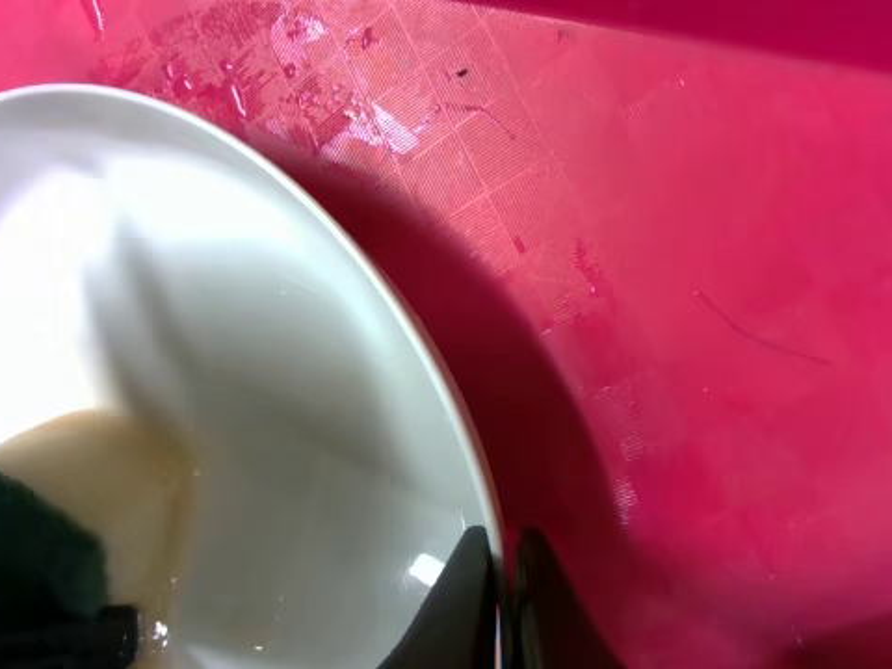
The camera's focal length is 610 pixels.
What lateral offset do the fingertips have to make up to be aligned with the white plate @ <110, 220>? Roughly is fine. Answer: left by 8 centimeters
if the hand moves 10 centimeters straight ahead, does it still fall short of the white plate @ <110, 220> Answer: no
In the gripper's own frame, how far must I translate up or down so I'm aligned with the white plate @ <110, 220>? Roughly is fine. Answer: up by 4 centimeters
